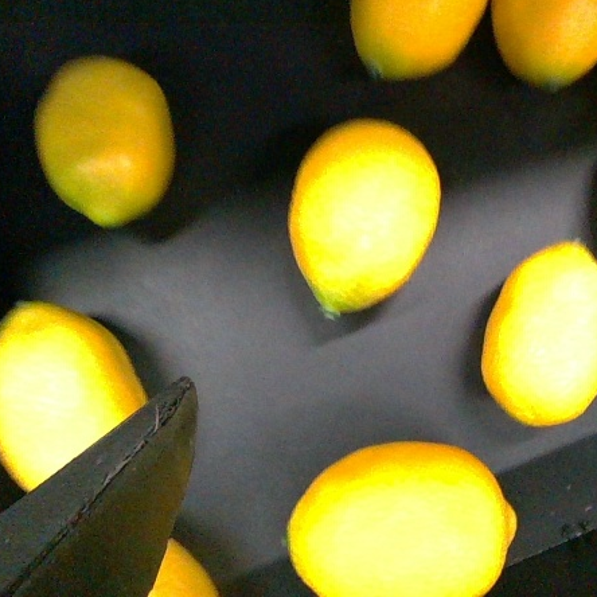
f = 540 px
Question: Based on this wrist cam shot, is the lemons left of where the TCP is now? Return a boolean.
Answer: true

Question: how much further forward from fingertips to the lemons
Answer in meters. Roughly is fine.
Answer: 0.11

